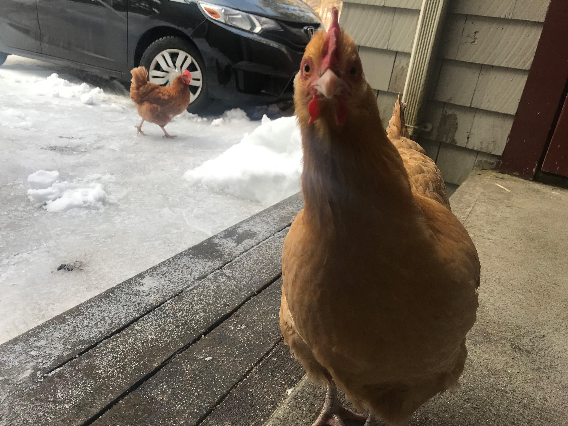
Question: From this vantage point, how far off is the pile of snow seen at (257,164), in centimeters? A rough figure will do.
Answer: 297 centimeters

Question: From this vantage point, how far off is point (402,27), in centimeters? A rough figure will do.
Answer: 260 centimeters

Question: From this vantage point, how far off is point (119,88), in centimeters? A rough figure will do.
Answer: 346 centimeters

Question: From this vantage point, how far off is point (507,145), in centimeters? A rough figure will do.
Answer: 266 centimeters

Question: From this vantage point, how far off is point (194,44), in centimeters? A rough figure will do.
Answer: 322 centimeters

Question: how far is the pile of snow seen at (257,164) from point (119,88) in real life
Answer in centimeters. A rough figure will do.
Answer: 118 centimeters

